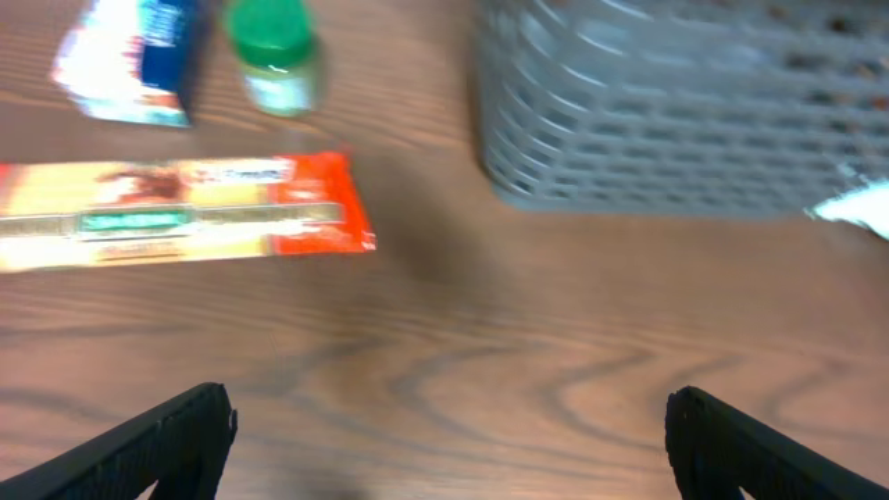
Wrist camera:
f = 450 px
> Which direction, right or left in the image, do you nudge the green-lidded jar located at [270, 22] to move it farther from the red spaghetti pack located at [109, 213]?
Right
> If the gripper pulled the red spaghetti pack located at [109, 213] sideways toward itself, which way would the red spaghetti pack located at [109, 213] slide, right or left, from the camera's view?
Right
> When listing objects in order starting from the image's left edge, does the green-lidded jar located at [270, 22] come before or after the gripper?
Before
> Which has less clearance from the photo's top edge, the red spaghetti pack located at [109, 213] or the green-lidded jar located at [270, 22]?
The green-lidded jar
